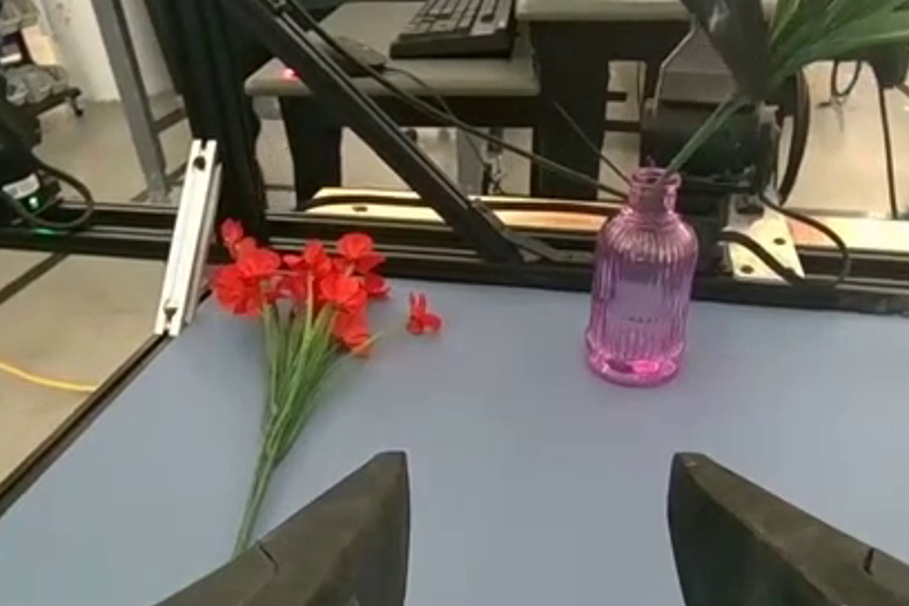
(1) how far sideways is the purple vase near column 638, row 284 from the tool tip
[A] right: 85 millimeters
[B] left: 85 millimeters
Solution: A
(2) What depth would a depth sensor at the camera report for the purple vase near column 638, row 284?
[A] 826 millimeters
[B] 428 millimeters
Solution: B
